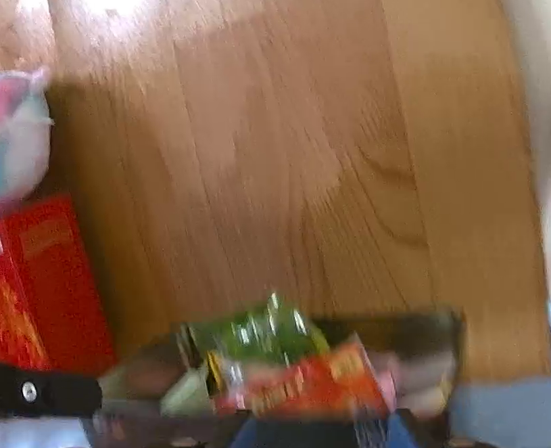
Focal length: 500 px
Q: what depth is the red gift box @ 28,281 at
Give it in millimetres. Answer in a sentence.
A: The depth of the red gift box @ 28,281 is 406 millimetres.
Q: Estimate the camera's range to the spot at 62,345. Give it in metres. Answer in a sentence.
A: The camera is separated from the spot at 62,345 by 0.43 metres.
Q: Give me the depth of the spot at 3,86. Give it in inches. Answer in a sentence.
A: The camera sees the spot at 3,86 at a depth of 16 inches.
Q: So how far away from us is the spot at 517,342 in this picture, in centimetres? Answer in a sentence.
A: The z-distance from the camera to the spot at 517,342 is 36 centimetres.
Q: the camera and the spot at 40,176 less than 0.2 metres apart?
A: no
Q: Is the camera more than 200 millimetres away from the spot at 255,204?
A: yes
